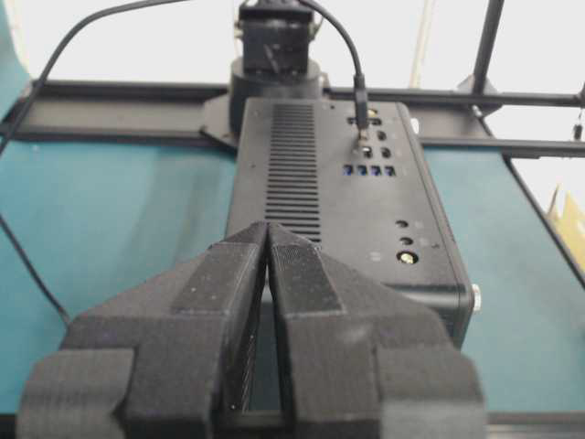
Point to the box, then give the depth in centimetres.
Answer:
(302, 175), 34.8 centimeters
